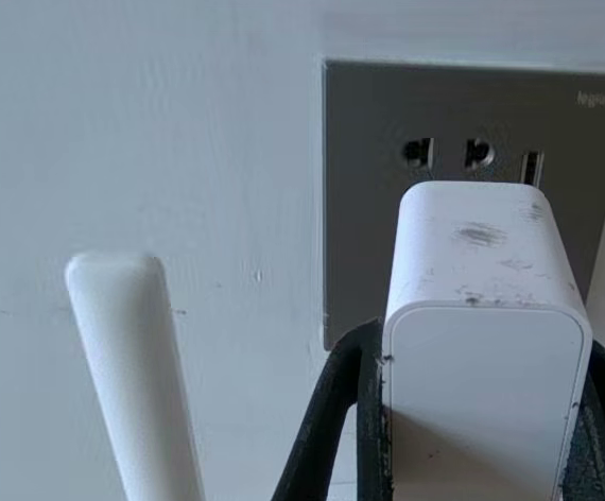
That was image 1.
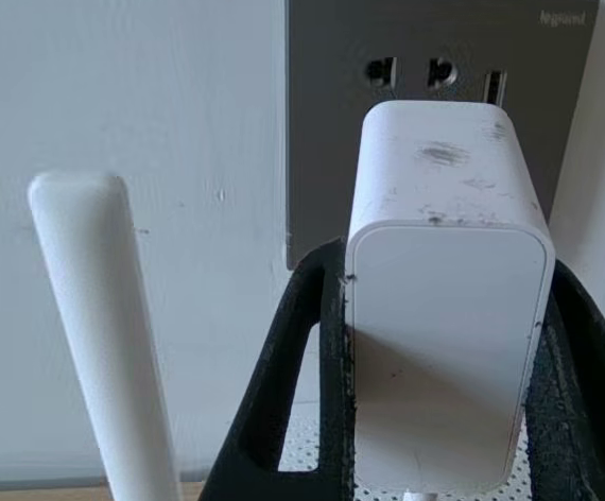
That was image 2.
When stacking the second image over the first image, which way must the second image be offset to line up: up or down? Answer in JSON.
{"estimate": "down"}
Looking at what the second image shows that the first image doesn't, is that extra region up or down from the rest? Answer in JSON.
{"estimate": "down"}
